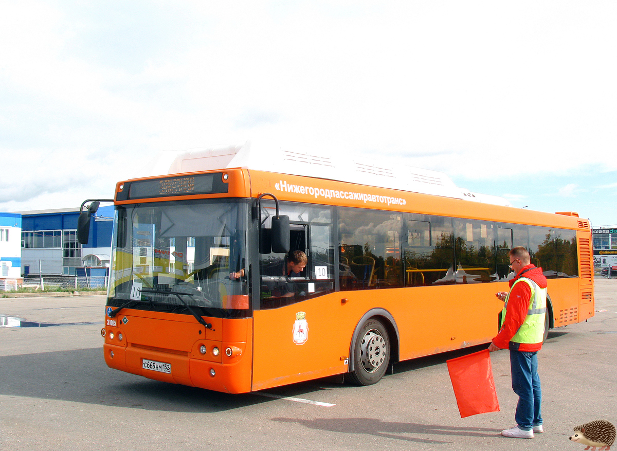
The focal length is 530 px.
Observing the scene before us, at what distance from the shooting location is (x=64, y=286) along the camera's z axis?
3078cm

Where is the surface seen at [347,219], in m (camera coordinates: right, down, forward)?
(0.54, -0.08, 7.31)

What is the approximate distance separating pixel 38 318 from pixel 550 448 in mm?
15729

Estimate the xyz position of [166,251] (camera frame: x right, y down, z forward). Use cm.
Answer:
(-169, 31, 635)

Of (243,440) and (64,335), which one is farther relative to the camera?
(64,335)

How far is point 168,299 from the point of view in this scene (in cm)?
620

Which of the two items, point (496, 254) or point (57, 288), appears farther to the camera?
point (57, 288)

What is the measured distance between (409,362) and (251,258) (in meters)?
4.94

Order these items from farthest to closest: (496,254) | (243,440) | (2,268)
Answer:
(2,268) → (496,254) → (243,440)

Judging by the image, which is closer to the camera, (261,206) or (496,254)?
(261,206)

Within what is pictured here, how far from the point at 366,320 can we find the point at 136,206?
11.2 ft

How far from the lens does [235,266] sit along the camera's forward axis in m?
5.80

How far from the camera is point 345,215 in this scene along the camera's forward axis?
7.30 m

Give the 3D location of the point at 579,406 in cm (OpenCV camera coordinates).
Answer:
(329, 220, 649)

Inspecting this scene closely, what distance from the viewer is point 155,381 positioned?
761 centimetres

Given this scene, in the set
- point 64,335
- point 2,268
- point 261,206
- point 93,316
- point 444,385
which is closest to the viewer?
point 261,206

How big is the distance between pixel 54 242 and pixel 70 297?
3230 centimetres

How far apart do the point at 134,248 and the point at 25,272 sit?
55.2 m

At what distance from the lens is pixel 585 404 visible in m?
6.57

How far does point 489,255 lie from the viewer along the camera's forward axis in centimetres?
1011

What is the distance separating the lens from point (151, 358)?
20.7 feet

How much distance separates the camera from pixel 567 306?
1243 centimetres

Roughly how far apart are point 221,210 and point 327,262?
5.45ft
